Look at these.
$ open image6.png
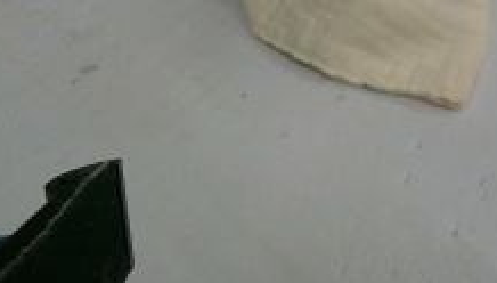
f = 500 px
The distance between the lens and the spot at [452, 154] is 193 millimeters.
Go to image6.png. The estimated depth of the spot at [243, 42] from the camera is 257 millimeters.
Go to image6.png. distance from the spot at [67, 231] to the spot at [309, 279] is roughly 104 millimeters
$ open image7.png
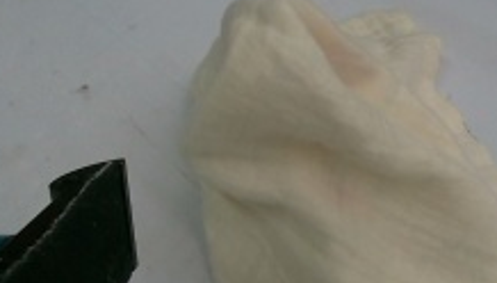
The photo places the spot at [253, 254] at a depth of 201 millimeters.
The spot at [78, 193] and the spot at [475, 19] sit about 284 millimeters from each other.
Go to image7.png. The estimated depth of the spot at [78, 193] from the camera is 83 millimeters.
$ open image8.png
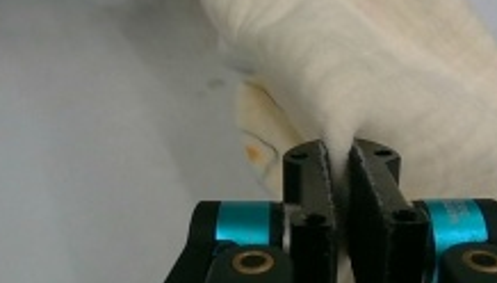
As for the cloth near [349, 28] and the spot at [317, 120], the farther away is the cloth near [349, 28].
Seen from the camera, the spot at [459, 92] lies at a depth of 150 millimeters.
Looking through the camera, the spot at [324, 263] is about 77 millimeters away.
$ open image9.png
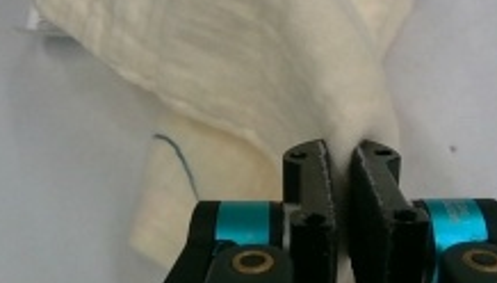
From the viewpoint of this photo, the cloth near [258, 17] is 164 millimeters away.
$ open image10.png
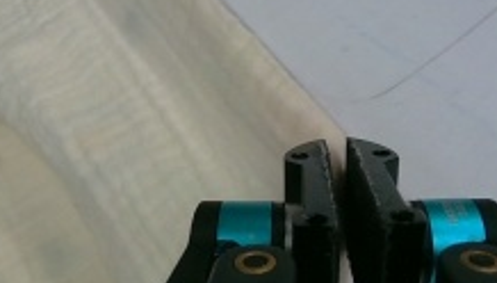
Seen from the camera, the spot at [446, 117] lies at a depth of 185 millimeters.
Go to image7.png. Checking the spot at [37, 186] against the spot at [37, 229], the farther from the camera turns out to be the spot at [37, 186].
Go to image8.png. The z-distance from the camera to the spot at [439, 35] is 167 millimeters.
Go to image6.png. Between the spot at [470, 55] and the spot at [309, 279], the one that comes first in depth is the spot at [309, 279].
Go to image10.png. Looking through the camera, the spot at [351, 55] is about 208 millimeters away.
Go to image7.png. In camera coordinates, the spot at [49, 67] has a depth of 319 millimeters.
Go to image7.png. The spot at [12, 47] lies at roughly 337 millimeters from the camera.
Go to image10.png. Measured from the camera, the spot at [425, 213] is 81 millimeters away.
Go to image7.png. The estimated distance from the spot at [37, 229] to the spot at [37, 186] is 203 millimeters.
